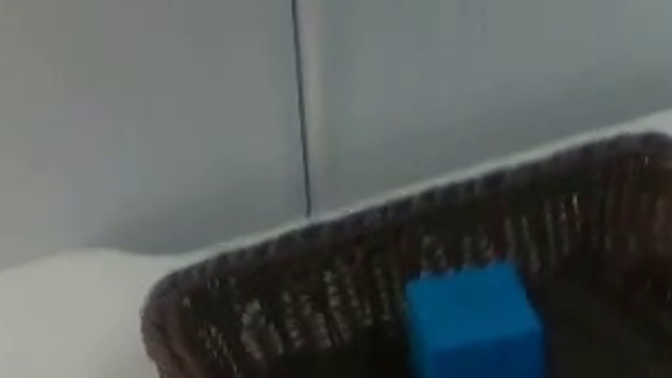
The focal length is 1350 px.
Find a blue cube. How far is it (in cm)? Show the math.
Pixel: (471, 323)
Edges: (411, 362), (542, 338)
Apparent size = √((542 − 411)² + (362 − 338)²) = 133 px
Physical size ≈ 5.7 cm
Depth = focal length × physical size / apparent size = 1350 × 5.7 / 133 = 57.9 cm
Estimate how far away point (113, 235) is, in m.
0.72
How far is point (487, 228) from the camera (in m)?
0.65
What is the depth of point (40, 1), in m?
0.62
